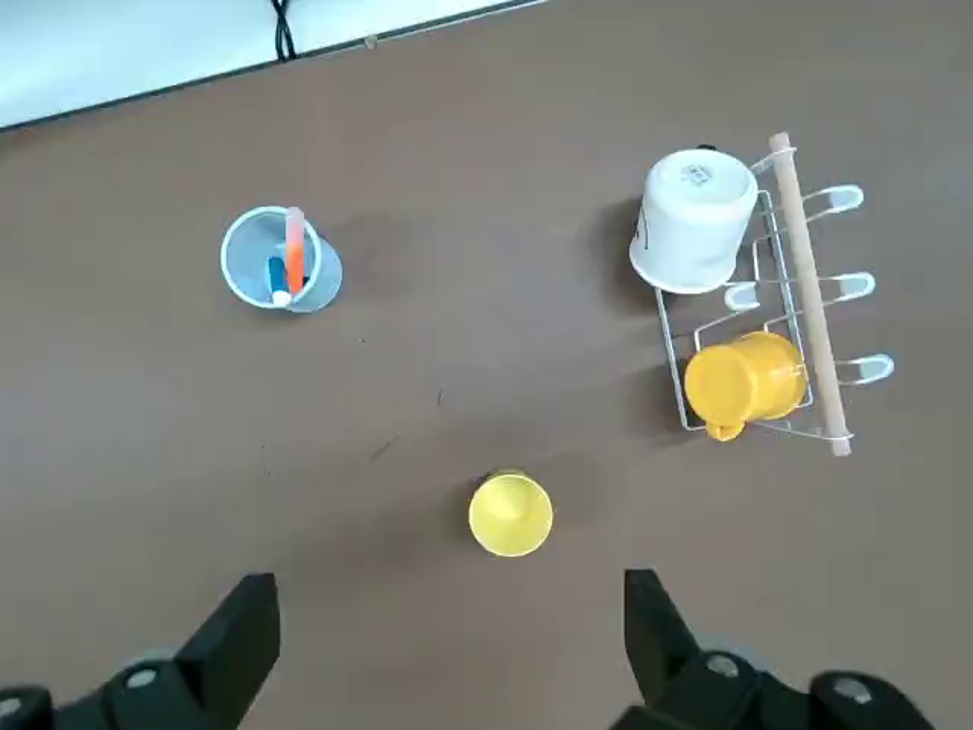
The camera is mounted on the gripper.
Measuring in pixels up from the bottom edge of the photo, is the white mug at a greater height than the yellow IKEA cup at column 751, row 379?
yes
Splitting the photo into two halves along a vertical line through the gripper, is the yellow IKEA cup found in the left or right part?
right
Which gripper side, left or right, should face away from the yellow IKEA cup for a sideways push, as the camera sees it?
left
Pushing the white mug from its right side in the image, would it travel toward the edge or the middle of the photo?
the middle
